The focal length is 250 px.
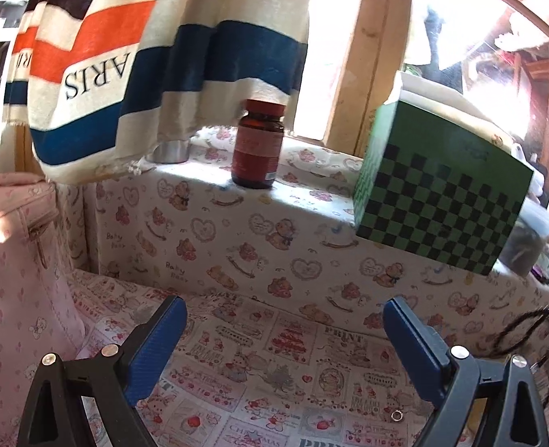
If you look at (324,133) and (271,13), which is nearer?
(271,13)

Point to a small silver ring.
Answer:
(396,416)

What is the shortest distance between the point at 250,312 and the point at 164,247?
147 mm

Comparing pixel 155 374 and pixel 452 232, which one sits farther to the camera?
pixel 452 232

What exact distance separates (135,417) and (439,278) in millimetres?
302

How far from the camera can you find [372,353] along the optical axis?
26.4 centimetres

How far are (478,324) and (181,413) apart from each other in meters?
0.379

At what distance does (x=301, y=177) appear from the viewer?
1.126 feet

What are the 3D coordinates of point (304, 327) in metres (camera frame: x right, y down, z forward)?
(0.037, 0.130, 0.291)

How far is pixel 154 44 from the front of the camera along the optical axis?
0.166 meters

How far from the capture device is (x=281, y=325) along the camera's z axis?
0.285 m

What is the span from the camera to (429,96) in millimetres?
190

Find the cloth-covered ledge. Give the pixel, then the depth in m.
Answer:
(203, 216), 0.290 m

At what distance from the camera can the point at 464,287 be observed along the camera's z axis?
233 millimetres

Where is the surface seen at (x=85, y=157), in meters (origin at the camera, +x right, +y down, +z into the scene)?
(-0.279, -0.098, 0.281)

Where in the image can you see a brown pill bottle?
(259,145)

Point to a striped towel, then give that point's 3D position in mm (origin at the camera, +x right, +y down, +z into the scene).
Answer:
(154, 58), at (-110, -150, 172)

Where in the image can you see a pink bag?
(4, 265)

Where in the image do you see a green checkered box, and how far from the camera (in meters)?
[443,196], 0.187 meters

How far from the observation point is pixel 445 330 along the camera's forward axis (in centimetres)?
26.1

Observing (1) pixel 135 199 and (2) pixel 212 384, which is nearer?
(2) pixel 212 384

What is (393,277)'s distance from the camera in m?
0.255

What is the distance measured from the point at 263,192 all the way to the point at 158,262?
191mm
